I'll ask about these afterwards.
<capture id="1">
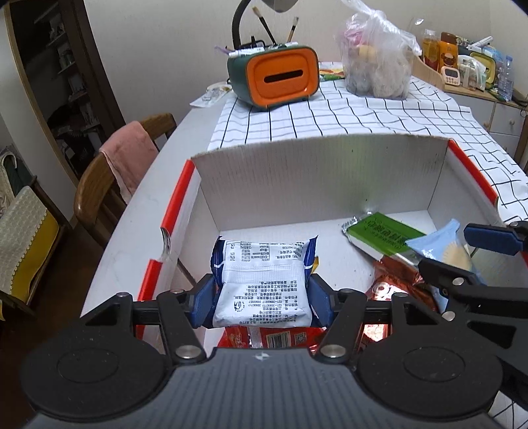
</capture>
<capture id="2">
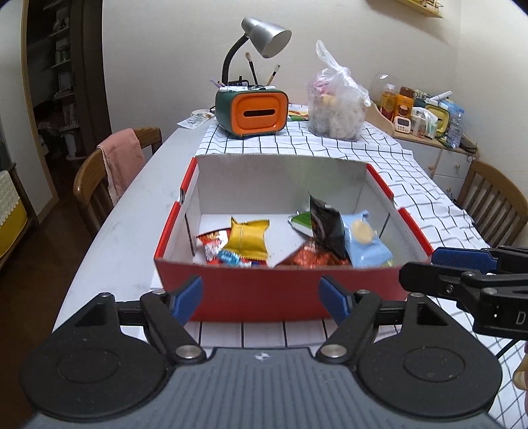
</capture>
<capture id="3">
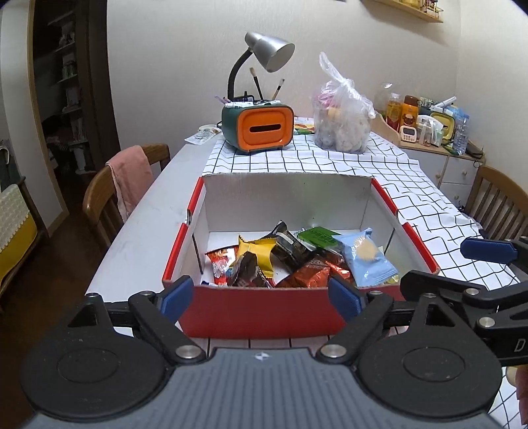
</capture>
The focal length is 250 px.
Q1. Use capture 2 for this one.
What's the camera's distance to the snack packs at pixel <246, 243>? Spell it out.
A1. thirty centimetres

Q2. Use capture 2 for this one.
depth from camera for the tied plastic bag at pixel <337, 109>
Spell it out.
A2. sixty-seven centimetres

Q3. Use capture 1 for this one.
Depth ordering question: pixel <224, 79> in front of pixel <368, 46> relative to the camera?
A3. nope

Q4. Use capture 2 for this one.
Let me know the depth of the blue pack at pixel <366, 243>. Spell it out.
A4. twenty-eight centimetres

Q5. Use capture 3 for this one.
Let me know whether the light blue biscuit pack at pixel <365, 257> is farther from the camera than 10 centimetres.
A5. yep

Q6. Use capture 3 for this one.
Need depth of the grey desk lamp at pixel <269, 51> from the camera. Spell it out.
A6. sixty-six centimetres

